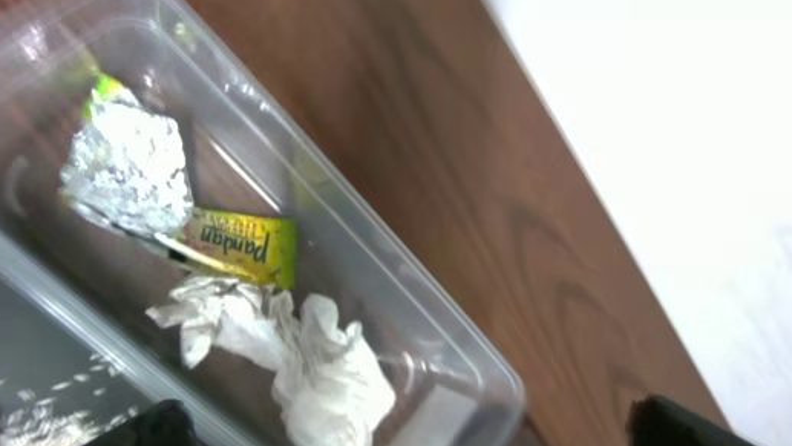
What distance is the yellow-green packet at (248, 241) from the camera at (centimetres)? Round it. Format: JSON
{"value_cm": 30}
